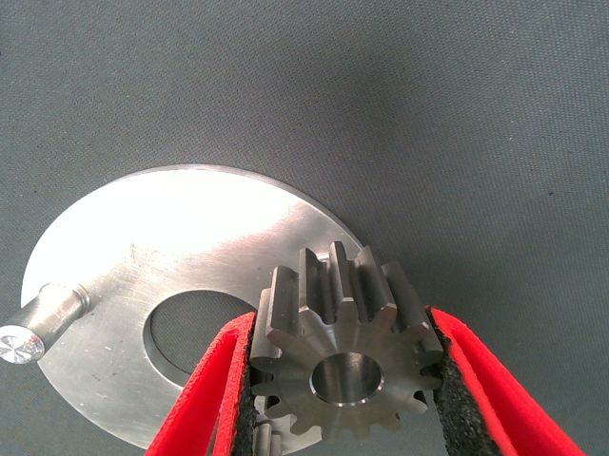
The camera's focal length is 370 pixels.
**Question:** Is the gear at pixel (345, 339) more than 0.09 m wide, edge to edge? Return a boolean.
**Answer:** false

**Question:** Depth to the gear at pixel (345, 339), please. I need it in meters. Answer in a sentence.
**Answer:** The gear at pixel (345, 339) sits 0.075 m from the camera.

